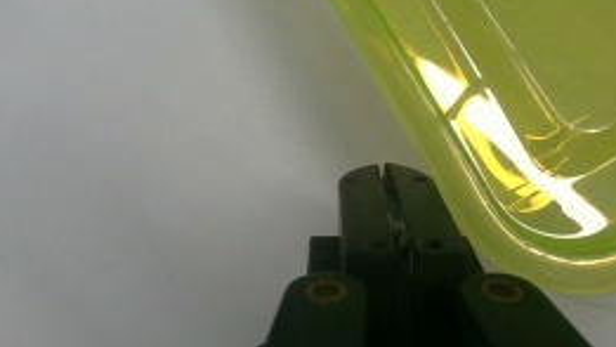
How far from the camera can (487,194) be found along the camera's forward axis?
0.423 feet

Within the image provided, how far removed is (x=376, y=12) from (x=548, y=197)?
7.0 cm

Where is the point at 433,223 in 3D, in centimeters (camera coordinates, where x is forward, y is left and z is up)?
(8.6, -2.1, -0.8)

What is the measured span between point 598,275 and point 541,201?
0.02 metres

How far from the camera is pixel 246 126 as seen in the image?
15.3 centimetres

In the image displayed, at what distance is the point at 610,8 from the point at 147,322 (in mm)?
159

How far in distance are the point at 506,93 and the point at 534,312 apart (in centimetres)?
8.1

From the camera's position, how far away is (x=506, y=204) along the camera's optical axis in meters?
0.13

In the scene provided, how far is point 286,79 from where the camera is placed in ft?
0.50

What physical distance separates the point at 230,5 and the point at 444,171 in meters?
0.08

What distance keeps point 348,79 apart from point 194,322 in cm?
8.2

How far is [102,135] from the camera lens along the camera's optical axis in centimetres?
16.0

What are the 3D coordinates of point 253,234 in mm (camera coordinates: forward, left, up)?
(147, 15, -17)

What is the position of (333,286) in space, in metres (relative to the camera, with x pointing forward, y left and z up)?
(0.074, -0.004, -0.016)

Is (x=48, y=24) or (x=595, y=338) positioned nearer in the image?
(x=595, y=338)

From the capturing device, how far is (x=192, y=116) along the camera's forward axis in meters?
0.16

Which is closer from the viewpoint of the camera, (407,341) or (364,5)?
(407,341)

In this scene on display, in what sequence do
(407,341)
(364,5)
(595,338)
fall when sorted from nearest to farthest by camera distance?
(407,341), (595,338), (364,5)

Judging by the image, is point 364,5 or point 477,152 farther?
point 364,5

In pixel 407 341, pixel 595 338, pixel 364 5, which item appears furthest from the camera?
pixel 364 5

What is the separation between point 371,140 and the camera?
0.15 meters

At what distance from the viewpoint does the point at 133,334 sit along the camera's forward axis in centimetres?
14.8

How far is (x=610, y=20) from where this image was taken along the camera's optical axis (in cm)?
14.1
